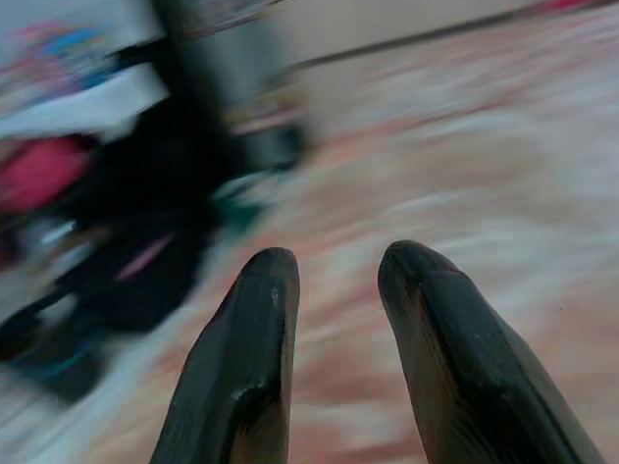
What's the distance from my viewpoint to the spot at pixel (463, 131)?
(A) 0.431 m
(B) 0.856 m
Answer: A
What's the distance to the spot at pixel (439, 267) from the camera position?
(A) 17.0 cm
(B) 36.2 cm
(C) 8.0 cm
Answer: C
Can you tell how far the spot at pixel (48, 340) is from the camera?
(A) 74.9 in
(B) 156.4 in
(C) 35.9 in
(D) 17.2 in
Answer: C
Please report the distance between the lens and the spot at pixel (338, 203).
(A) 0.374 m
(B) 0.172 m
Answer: A
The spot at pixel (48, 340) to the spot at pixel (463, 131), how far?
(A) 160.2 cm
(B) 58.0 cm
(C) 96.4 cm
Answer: C
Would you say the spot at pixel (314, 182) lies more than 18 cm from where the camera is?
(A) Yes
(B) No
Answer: A
